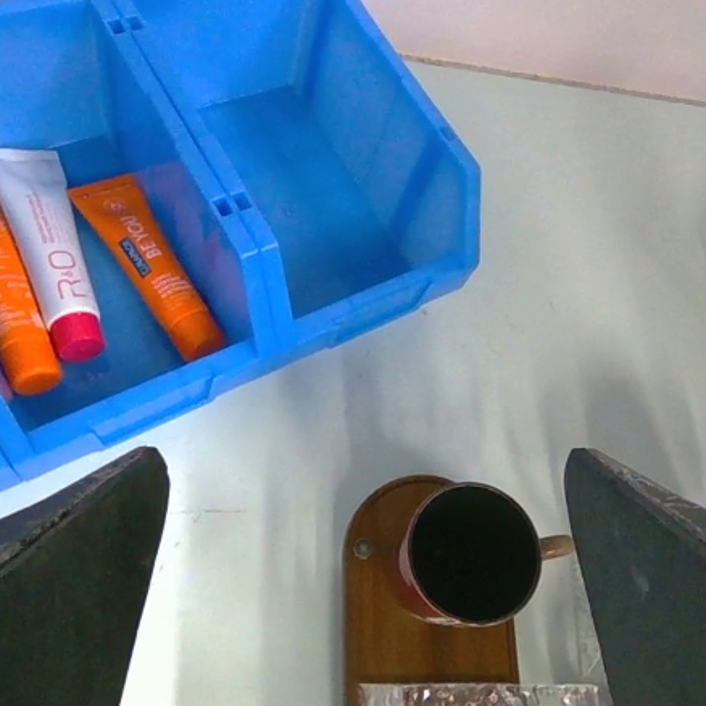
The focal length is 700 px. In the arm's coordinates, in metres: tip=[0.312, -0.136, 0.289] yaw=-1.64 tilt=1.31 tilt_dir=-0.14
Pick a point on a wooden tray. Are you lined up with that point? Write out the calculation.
Wooden tray: pixel (384, 640)
Spot straight below the gripper: (253, 618)
Gap right in the image ≈ 0.070 m
Gap up in the image ≈ -0.013 m
Image right, in the arm's axes = (cos(yaw), sin(yaw)) = (cos(-1.64), sin(-1.64)) = (-0.069, -0.998)
Image up, in the arm's axes = (-sin(yaw), cos(yaw)) = (0.998, -0.069)
Move = gap right × image right + gap up × image up = 0.070 × (-0.069, -0.998) + (-0.013) × (0.998, -0.069) = (-0.018, -0.069) m
Goal = tip + move = (0.312, -0.136) + (-0.018, -0.069) = (0.294, -0.205) m
Distance to move = √((-0.018)² + (-0.069)²) = 0.071 m
Lined up (within 0.02 m)? 0.071 ≥ 0.02, so no
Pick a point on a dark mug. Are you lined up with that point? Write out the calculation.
Dark mug: pixel (473, 552)
Spot straight below the gripper: (253, 618)
Gap right in the image ≈ 0.104 m
Gap up in the image ≈ 0.026 m
Image right, in the arm's axes = (cos(yaw), sin(yaw)) = (cos(-1.64), sin(-1.64)) = (-0.069, -0.998)
Image up, in the arm's axes = (-sin(yaw), cos(yaw)) = (0.998, -0.069)
Move = gap right × image right + gap up × image up = 0.104 × (-0.069, -0.998) + 0.026 × (0.998, -0.069) = (0.019, -0.106) m
Goal = tip + move = (0.312, -0.136) + (0.019, -0.106) = (0.331, -0.242) m
Distance to move = √(0.019² + (-0.106)²) = 0.108 m
Lined up (within 0.02 m)? 0.108 ≥ 0.02, so no
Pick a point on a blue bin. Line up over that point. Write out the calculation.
Blue bin: pixel (360, 310)
Spot straight below the gripper: (253, 618)
Gap right in the image ≈ 0.051 m
Gap up in the image ≈ 0.180 m
Image right, in the arm's axes = (cos(yaw), sin(yaw)) = (cos(-1.64), sin(-1.64)) = (-0.069, -0.998)
Image up, in the arm's axes = (-sin(yaw), cos(yaw)) = (0.998, -0.069)
Move = gap right × image right + gap up × image up = 0.051 × (-0.069, -0.998) + 0.180 × (0.998, -0.069) = (0.176, -0.063) m
Goal = tip + move = (0.312, -0.136) + (0.176, -0.063) = (0.488, -0.199) m
Distance to move = √(0.176² + (-0.063)²) = 0.187 m
Lined up before the move (within 0.02 m)? 0.187 ≥ 0.02, so no
